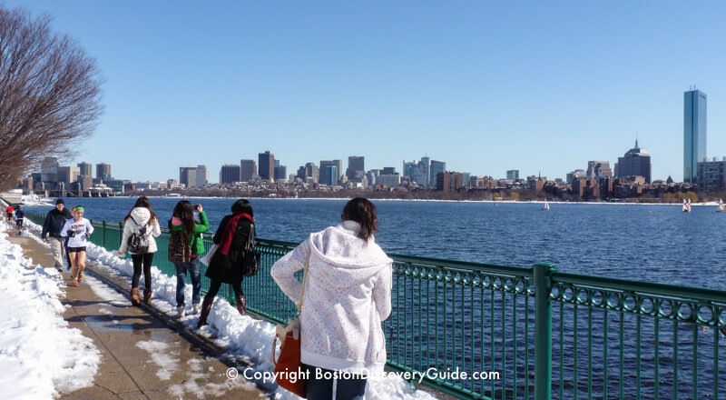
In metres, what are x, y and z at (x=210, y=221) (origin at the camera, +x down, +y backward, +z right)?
(2.90, -75.50, -20.70)

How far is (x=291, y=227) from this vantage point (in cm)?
6694

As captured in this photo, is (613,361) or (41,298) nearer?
(41,298)

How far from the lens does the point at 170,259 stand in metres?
8.53

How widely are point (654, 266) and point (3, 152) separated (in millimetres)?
36656

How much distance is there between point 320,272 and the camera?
3.55 metres

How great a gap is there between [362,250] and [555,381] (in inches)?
379

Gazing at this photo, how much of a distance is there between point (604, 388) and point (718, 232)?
8981 cm

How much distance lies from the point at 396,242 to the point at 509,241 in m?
11.5

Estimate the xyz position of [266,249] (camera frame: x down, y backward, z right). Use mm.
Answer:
(745, -8352, -1456)

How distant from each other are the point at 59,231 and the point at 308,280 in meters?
12.6

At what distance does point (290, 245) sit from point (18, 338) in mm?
3362

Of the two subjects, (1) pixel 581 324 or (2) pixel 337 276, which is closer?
(2) pixel 337 276

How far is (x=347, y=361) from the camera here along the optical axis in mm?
3602

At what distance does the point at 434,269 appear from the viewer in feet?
18.0

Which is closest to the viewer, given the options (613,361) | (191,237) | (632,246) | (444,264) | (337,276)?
(337,276)

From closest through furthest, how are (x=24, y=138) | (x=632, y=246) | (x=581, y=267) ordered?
(x=24, y=138), (x=581, y=267), (x=632, y=246)

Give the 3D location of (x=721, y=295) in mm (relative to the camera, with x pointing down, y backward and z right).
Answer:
(560, -3242, 2099)

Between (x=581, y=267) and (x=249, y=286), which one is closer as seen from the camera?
(x=249, y=286)

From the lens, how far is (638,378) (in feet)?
12.8

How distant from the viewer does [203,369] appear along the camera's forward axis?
19.8ft

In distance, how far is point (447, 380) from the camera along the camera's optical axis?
536 cm

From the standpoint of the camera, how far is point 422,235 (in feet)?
192
